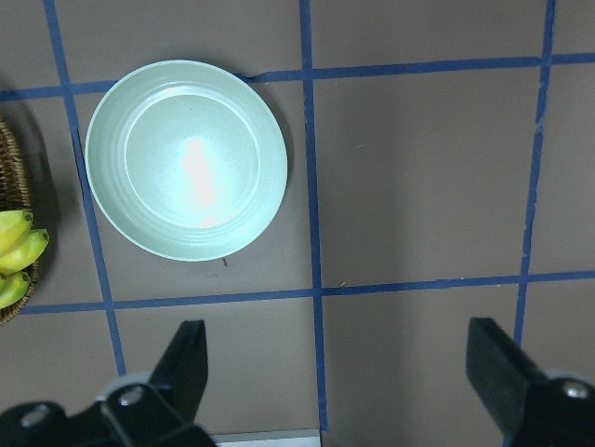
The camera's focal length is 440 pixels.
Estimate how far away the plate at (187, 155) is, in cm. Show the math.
Physical size ≈ 19.6 cm
Edges: (85, 160), (286, 160)
Size in pixels = 286 − 85 = 201 px
Depth = focal length × physical size / size in pixels = 440 × 19.6 / 201 = 42.9 cm
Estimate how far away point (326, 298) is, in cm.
50.0
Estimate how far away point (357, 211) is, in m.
0.472
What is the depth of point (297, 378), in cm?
53.0
